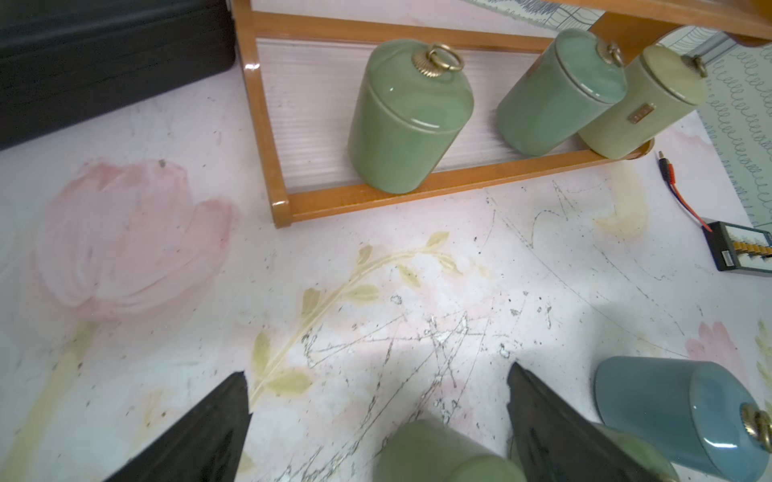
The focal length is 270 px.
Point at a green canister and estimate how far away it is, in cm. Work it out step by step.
Pixel: (416, 103)
Edge pixels: (357, 103), (460, 129)
Size in the image = √((460 - 357)² + (129 - 103)²) = 106 px
True size ≈ 6.9 cm
Depth = focal length × true size / size in the image = 270 × 6.9 / 106 = 17.6 cm
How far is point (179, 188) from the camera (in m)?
0.201
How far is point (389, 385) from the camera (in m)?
0.207
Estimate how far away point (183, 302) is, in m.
0.182
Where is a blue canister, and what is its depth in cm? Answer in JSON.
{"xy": [679, 402], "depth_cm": 20.4}
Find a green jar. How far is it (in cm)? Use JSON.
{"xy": [666, 92], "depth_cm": 26.9}
